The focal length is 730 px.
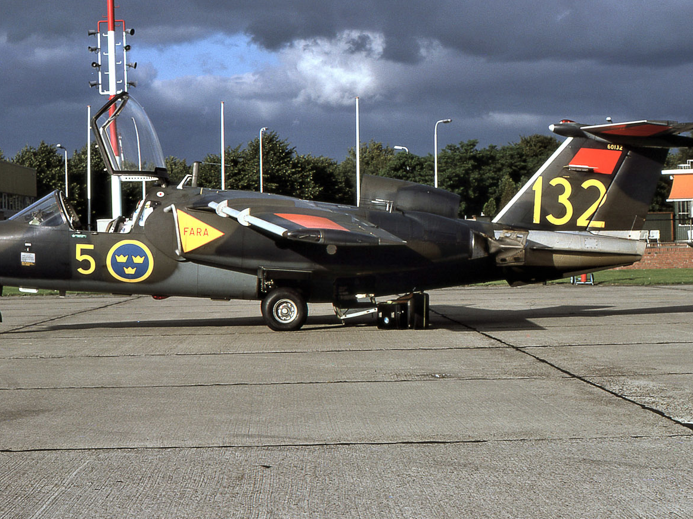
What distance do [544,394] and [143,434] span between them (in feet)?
12.6

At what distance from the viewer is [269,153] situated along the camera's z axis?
49674mm

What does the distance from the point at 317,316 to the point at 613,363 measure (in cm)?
762

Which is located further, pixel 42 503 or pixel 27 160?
pixel 27 160

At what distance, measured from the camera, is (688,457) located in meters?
5.05

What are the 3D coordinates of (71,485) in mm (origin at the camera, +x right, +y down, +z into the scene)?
(-1714, 1411, 4495)

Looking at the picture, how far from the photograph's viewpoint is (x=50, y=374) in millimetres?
8665

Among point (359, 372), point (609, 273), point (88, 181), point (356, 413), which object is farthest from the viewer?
point (88, 181)

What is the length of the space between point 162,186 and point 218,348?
12.1 ft

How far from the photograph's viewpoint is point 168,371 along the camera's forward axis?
8.76 metres

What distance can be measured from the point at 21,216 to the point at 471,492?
35.4 feet

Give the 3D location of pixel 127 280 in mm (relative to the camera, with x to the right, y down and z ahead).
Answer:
(-3810, 367, 12614)

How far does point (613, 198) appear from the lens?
14.0 metres

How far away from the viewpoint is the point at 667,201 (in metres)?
62.0

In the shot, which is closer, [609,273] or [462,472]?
[462,472]

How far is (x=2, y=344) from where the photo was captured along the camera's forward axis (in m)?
11.4

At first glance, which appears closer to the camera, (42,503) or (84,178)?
(42,503)

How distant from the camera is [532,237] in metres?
13.4

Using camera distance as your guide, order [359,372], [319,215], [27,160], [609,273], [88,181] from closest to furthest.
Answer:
[359,372] → [319,215] → [609,273] → [88,181] → [27,160]

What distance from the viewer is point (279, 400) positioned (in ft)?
23.2

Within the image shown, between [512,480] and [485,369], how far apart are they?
4.15 meters

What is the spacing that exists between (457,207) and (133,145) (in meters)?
5.95

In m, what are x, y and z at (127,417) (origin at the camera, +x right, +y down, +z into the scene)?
(-1.92, 1.39, 6.37)
